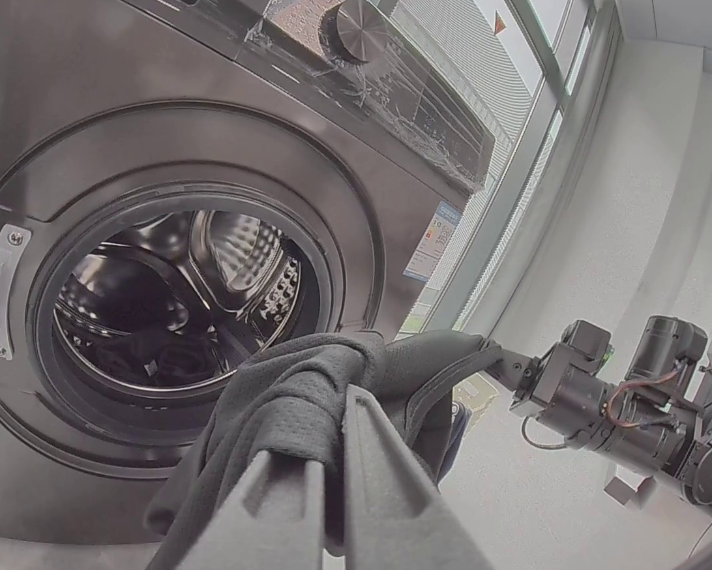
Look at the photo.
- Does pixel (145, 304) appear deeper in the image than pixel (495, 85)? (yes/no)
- No.
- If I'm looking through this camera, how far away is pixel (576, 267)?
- 2139 mm.
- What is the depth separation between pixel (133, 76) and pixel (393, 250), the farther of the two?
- 246 mm.
